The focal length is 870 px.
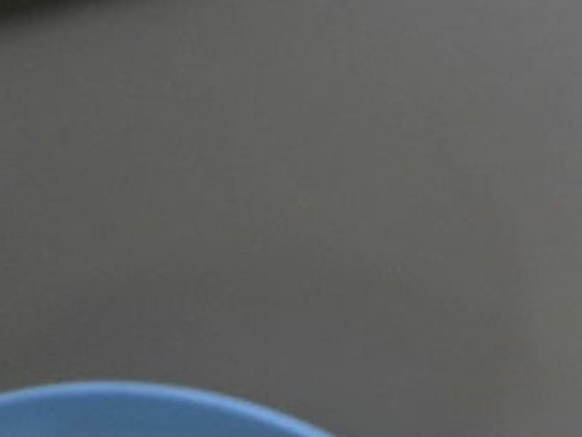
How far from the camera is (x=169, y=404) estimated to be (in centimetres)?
21.2

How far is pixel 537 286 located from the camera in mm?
216

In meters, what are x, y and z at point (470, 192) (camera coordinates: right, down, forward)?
(0.046, -0.007, 0.219)

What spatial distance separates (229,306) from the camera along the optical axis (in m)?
0.23

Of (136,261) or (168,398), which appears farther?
(136,261)

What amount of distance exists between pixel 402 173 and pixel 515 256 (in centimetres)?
3.6

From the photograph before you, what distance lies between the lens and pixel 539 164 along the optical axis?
8.51 inches

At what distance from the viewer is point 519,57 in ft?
0.71

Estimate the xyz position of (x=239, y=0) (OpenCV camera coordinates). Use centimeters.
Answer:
(-1.4, -5.8, 23.1)

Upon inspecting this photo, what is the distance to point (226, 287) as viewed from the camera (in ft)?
0.76

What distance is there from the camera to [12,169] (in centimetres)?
24.2

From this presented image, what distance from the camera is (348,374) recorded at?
0.736 ft

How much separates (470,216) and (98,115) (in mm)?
102

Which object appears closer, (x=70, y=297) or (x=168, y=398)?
(x=168, y=398)

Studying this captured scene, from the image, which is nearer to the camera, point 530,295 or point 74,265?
point 530,295

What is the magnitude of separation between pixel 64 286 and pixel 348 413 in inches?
3.21

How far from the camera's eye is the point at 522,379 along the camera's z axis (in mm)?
216

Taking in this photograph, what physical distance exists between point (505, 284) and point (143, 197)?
0.319 feet

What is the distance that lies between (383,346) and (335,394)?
18mm

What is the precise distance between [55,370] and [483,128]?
0.13 metres

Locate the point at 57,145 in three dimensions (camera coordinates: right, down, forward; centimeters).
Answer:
(-6.1, -2.0, 24.0)
